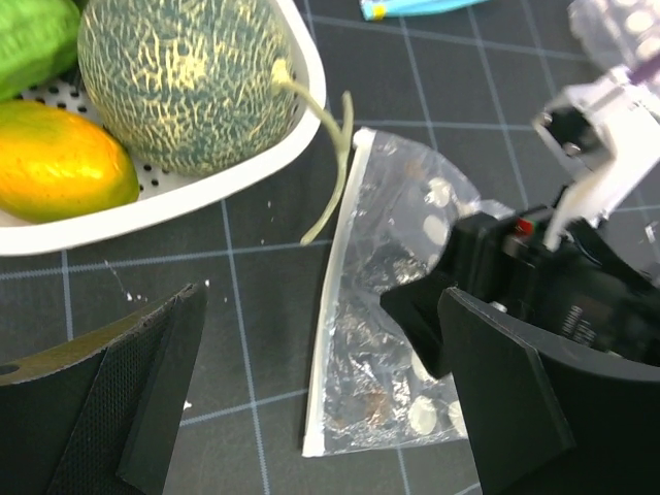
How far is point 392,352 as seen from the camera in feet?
1.072

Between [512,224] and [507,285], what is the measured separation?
0.031 meters

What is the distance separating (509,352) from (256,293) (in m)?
0.223

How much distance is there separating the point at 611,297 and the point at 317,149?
9.51 inches

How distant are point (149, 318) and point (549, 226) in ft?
0.595

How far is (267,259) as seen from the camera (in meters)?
0.305

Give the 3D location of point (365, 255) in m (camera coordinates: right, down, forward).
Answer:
(0.029, 0.005, 0.338)

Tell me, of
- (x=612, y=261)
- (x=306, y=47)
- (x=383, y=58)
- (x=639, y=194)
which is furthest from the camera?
(x=639, y=194)

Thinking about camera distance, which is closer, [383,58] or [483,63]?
[383,58]

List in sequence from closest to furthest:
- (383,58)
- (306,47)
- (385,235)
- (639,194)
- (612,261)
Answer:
(612,261) < (306,47) < (385,235) < (383,58) < (639,194)

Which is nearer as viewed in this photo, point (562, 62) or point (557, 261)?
point (557, 261)

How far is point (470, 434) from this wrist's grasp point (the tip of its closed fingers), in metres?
0.065

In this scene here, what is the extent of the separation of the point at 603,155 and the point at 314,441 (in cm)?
24.6

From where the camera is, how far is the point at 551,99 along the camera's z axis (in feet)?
1.622

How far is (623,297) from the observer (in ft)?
0.569

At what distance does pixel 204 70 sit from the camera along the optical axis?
7.55 inches

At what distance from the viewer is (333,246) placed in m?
0.329

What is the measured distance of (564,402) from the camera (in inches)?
2.90

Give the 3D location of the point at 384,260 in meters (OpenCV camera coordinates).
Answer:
(0.045, 0.009, 0.345)

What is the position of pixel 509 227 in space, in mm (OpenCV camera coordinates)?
(88, -11, 198)

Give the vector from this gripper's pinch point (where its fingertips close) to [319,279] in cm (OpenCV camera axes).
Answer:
(-0.6, 0.5, 16.8)

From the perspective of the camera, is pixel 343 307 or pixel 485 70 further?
pixel 485 70

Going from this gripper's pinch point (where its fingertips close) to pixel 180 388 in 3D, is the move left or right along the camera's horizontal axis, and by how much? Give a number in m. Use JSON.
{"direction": "left", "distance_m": 0.043}

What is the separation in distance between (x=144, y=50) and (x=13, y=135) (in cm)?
8.2

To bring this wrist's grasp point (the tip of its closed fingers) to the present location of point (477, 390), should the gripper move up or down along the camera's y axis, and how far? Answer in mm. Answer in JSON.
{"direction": "down", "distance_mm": 22}

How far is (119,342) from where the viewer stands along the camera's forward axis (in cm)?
9.2

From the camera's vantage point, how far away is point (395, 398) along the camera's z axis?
0.318 metres
